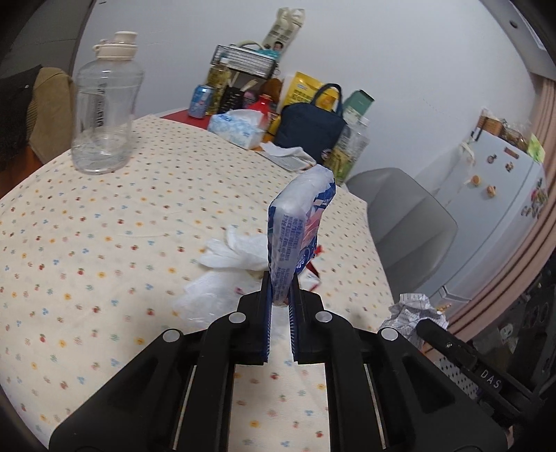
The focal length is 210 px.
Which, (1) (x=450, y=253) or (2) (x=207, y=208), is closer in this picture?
(2) (x=207, y=208)

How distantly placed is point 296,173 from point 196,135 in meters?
0.285

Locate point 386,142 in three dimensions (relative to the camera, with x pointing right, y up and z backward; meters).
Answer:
(0.559, 0.411, -0.946)

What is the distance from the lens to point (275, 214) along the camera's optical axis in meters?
0.082

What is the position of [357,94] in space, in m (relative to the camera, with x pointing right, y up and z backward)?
(0.352, 0.566, -0.771)

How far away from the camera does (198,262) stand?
22.9 centimetres

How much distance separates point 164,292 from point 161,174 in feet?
0.719

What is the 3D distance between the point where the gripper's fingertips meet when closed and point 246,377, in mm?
110

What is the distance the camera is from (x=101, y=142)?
0.747ft

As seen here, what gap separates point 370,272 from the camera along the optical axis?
1.182 feet

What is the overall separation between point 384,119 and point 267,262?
100.8 cm

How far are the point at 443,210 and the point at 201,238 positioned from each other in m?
0.755

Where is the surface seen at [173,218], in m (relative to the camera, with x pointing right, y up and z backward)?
(-0.138, 0.005, -0.259)

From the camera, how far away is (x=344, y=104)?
831 mm

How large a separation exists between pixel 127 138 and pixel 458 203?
54.40 inches

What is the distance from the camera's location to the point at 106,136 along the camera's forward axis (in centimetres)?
22.8

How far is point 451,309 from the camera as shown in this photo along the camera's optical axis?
2.957 ft

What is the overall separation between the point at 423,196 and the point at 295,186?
2.567 feet

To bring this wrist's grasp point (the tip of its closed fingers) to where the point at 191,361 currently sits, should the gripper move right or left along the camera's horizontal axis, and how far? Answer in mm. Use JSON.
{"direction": "left", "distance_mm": 32}

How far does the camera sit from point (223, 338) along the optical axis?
6.4 centimetres

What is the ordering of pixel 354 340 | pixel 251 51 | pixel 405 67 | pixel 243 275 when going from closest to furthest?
pixel 354 340
pixel 243 275
pixel 251 51
pixel 405 67

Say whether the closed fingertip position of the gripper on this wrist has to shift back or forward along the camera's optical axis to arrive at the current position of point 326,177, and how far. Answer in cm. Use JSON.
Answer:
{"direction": "back", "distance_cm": 2.6}

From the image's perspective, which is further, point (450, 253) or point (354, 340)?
point (450, 253)

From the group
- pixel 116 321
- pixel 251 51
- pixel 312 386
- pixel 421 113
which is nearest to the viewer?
pixel 116 321

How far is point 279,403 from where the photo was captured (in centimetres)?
14.2

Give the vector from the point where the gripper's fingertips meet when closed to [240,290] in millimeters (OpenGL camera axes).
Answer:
(-41, -40, -95)

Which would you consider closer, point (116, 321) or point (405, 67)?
point (116, 321)
